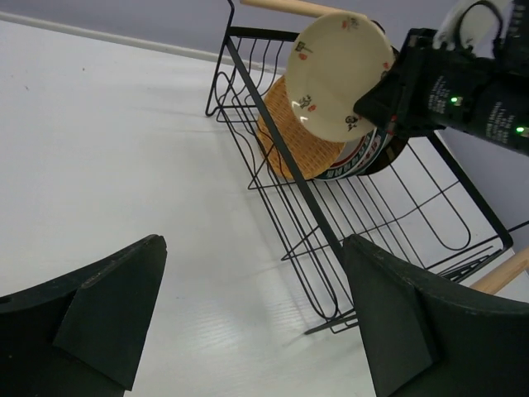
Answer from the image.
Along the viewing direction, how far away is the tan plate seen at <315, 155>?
Roughly 48.9 cm
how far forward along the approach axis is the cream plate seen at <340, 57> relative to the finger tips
Roughly 29.0 cm
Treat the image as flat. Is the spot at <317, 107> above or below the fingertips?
Above
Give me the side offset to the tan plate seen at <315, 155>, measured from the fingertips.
Right 8.0 cm
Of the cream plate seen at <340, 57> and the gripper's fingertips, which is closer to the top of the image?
The cream plate seen at <340, 57>
